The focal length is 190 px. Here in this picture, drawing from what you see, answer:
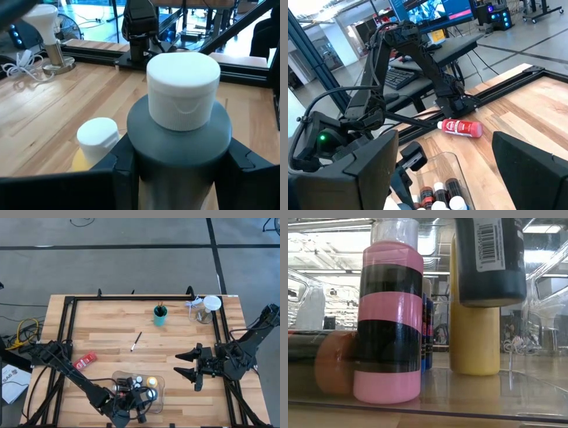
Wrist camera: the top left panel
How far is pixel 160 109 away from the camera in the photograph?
70mm

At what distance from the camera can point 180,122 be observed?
70mm

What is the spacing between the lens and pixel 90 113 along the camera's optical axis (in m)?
0.419

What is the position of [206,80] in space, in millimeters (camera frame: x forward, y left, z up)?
(62, -22, 8)

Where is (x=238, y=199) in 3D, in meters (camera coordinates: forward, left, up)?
(0.061, -0.034, -0.032)

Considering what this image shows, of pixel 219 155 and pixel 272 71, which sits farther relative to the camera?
pixel 272 71

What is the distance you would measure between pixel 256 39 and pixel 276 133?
1963 mm

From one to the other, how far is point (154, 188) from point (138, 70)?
0.501 metres

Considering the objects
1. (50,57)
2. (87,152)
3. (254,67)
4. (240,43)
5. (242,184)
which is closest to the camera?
(242,184)

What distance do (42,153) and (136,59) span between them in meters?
0.342

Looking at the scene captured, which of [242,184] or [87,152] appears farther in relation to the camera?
[87,152]

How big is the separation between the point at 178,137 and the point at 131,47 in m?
0.503

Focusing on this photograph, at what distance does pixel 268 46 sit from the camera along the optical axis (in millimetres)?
1824

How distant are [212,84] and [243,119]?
355 millimetres

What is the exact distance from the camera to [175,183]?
7.5 cm

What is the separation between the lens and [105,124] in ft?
0.438

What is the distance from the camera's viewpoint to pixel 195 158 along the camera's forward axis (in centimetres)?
6.9

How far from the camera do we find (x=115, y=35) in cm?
344.7

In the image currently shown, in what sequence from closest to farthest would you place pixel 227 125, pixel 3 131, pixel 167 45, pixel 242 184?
pixel 242 184, pixel 227 125, pixel 3 131, pixel 167 45

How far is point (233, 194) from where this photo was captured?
66mm

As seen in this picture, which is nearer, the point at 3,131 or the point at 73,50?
the point at 3,131

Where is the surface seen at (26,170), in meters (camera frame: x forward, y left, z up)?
(0.315, 0.181, -0.105)

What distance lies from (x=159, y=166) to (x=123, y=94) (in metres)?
0.403
